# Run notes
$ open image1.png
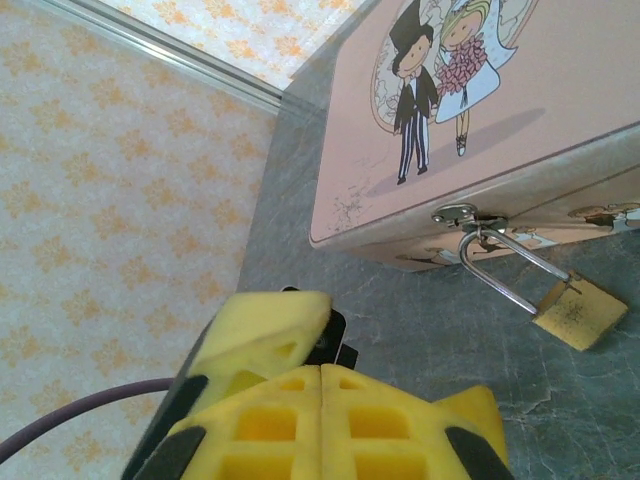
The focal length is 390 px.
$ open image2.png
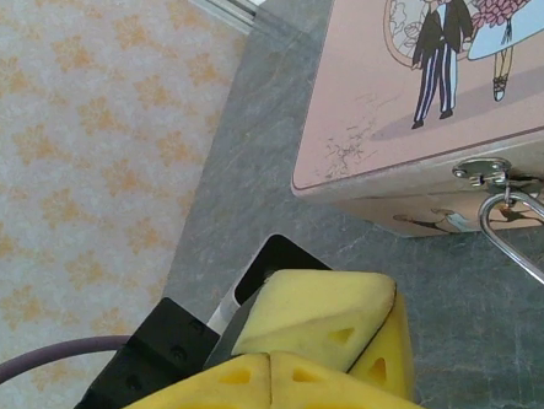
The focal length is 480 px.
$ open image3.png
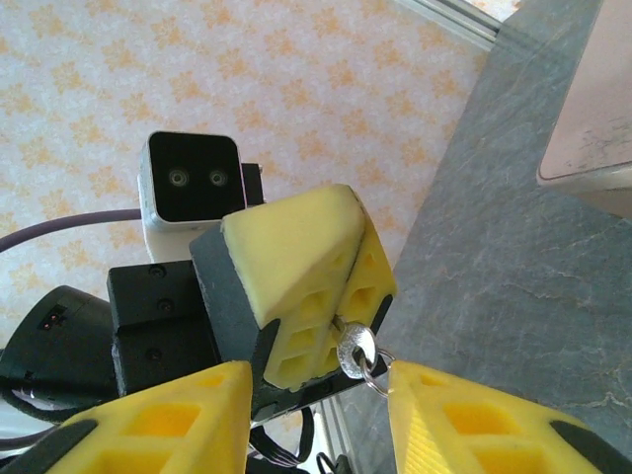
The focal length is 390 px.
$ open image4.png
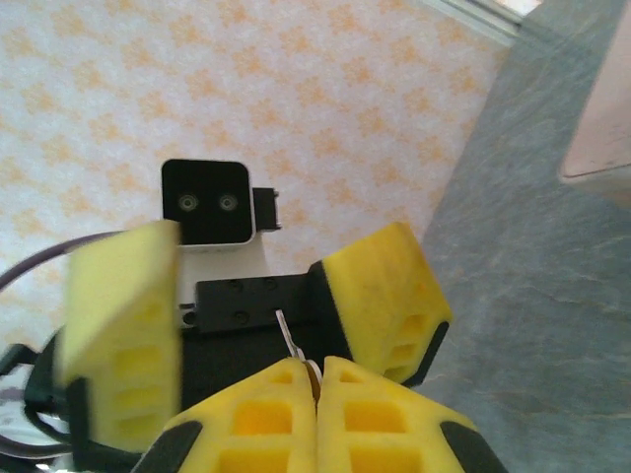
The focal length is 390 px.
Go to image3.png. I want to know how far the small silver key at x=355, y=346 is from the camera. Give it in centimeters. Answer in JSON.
{"value_cm": 12.3}
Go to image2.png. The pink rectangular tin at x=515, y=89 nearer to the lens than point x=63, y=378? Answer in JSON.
{"value": true}
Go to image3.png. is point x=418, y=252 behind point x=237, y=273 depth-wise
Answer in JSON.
{"value": true}
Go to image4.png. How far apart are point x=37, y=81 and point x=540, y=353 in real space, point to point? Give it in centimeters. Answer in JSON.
{"value_cm": 84.4}
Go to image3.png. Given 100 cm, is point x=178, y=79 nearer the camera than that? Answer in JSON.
{"value": true}
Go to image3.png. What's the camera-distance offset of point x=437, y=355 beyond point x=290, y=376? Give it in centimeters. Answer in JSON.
{"value_cm": 30.9}
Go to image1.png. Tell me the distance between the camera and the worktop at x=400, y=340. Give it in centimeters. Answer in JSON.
{"value_cm": 29.2}
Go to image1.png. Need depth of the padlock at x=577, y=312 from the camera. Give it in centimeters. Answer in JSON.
{"value_cm": 17.2}
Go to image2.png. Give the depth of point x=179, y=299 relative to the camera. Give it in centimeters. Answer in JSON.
{"value_cm": 60.0}
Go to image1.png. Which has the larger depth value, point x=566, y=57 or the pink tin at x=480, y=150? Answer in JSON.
{"value": "pink tin at x=480, y=150"}
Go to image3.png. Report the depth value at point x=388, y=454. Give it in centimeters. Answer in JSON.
{"value_cm": 44.0}
